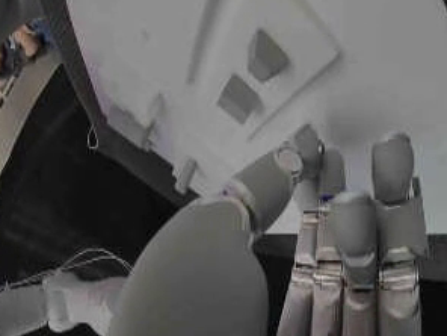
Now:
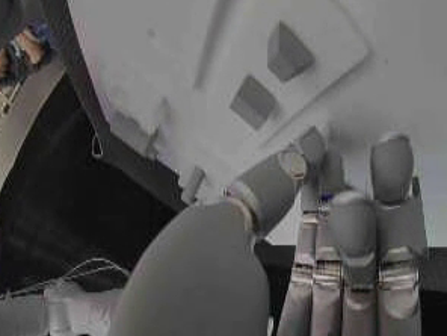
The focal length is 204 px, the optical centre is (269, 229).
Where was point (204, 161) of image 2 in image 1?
[196, 152]
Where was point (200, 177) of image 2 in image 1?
[192, 168]
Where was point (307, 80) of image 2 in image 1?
[283, 80]
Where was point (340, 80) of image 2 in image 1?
[315, 80]
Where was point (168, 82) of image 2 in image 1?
[162, 79]
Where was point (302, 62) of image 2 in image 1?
[278, 64]
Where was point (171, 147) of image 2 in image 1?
[165, 139]
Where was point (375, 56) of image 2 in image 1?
[345, 57]
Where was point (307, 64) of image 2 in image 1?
[282, 66]
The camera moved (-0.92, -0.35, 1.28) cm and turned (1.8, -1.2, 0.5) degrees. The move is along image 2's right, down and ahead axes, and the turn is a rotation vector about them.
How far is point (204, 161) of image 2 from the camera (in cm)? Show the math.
Same point in image 1: (196, 152)
Lens distortion: too large to triangulate
Depth by eye ≈ 22.0 cm
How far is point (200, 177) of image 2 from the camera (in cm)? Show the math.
Same point in image 1: (192, 168)
Lens distortion: too large to triangulate
Depth by eye ≈ 23.1 cm
